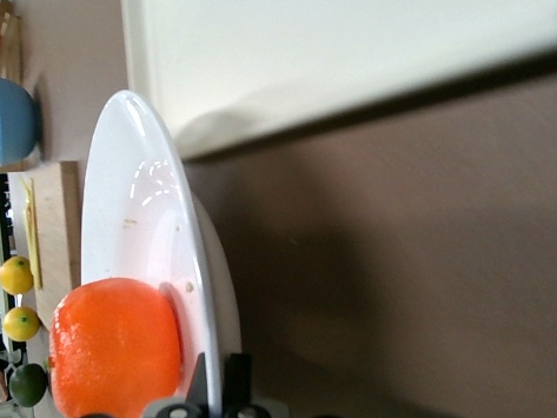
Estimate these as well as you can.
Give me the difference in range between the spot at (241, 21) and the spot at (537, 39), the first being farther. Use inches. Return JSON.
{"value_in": 3.8}
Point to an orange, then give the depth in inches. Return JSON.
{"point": [113, 346], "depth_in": 7.5}
